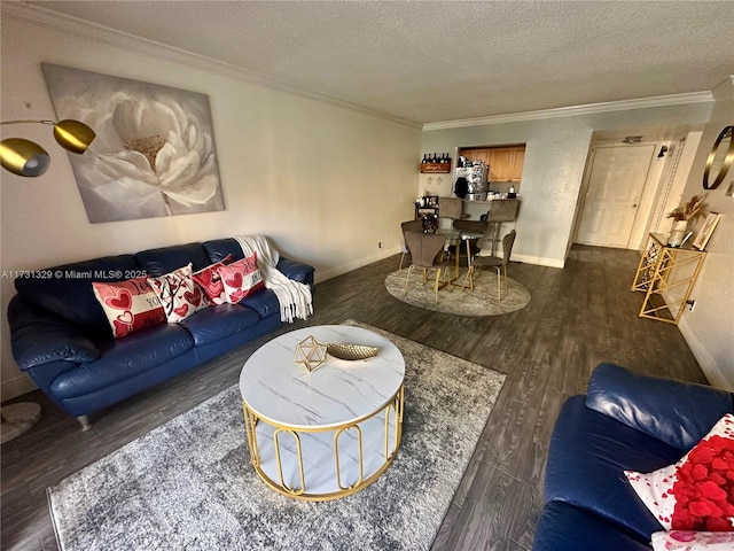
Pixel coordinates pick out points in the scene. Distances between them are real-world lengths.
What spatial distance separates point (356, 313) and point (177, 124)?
8.10 ft

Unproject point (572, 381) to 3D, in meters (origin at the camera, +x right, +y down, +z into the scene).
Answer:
(1.56, 0.81, 2.23)

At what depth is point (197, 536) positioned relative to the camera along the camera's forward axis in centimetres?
127

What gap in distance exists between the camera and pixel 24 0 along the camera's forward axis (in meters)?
1.74

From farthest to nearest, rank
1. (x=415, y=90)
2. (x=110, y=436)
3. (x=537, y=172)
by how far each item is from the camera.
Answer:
(x=537, y=172)
(x=415, y=90)
(x=110, y=436)

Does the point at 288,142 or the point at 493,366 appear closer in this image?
the point at 493,366

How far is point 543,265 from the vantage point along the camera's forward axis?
5105 mm

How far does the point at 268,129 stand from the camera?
10.9 feet

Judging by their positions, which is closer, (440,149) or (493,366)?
(493,366)

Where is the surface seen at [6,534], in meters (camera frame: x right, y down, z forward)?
(-1.60, 1.15, 1.30)

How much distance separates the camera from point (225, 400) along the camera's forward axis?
2.06m

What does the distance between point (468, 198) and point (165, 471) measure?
5.49 meters

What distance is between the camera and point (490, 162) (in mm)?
5449

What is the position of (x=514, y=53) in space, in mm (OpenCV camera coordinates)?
(1208, -1820, 2408)

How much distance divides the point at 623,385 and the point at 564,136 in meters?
4.45

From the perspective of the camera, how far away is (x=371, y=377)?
1589mm

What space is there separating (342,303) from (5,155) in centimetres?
279

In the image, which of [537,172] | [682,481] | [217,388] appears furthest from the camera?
[537,172]

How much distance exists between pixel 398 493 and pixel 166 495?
1.13 meters

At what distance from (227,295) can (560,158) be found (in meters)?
5.09

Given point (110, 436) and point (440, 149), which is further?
point (440, 149)

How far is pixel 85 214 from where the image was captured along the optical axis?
7.38 ft

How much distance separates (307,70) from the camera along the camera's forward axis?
2.86 meters
